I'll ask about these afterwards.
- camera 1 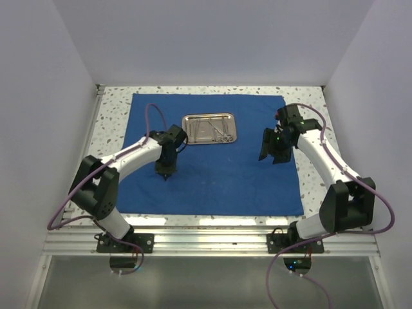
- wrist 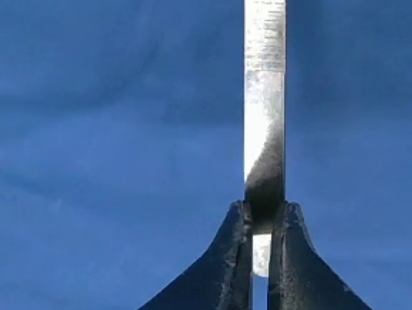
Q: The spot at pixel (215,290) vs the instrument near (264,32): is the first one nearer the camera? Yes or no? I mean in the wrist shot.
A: yes
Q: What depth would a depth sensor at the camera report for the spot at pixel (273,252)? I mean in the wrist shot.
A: 10.8 centimeters
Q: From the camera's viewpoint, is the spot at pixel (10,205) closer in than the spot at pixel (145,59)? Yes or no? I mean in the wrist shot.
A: no
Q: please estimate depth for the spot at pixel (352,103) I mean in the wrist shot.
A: 16.5 centimeters
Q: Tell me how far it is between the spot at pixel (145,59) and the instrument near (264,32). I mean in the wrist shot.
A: 5.5 centimeters
